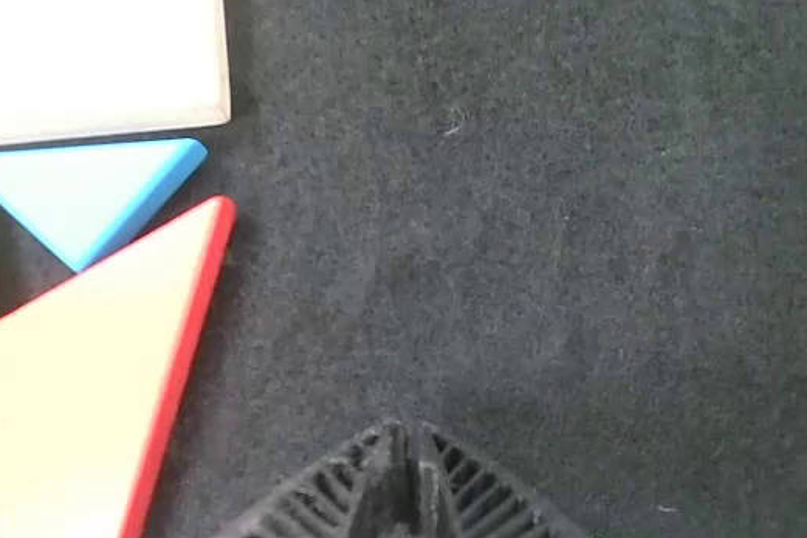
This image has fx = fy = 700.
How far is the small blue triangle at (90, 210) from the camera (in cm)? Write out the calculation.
Actual span ≈ 2.3 cm
Opposite edges: (85, 144), (94, 260)
Apparent span = √((94 - 85)² + (260 - 144)²) = 116 px
Depth = focal length · actual span / apparent span = 700 · 2.3 / 116 = 13.9 cm
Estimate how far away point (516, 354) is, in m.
0.135
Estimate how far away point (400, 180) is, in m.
0.138
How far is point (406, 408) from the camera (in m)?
0.135
